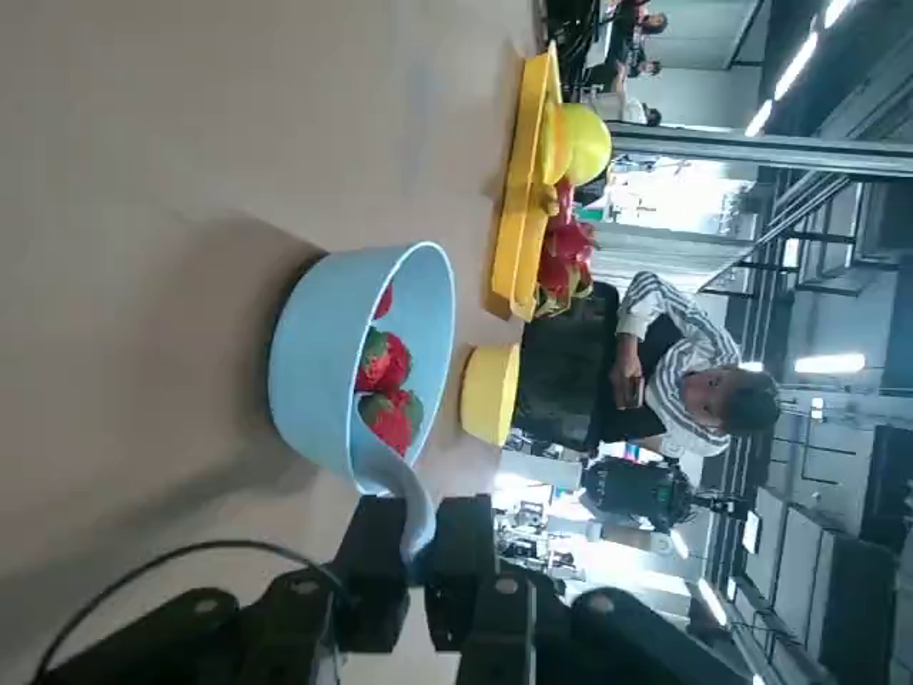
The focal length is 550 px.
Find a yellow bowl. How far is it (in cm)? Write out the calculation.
Pixel: (492, 370)
Edges: (482, 440), (495, 346)
Apparent span = sqrt((495 - 482)**2 + (440 - 346)**2) = 95 px
Physical span ~ 10.2 cm
Depth = focal length * physical span / apparent span = 550 * 10.2 / 95 = 59.1 cm
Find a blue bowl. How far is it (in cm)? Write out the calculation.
Pixel: (324, 320)
Edges: (333, 470), (385, 247)
Apparent span = sqrt((385 - 333)**2 + (470 - 247)**2) = 229 px
Physical span ~ 9.3 cm
Depth = focal length * physical span / apparent span = 550 * 9.3 / 229 = 22.3 cm
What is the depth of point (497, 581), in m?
0.11
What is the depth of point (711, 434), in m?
1.45
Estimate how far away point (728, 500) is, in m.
2.39
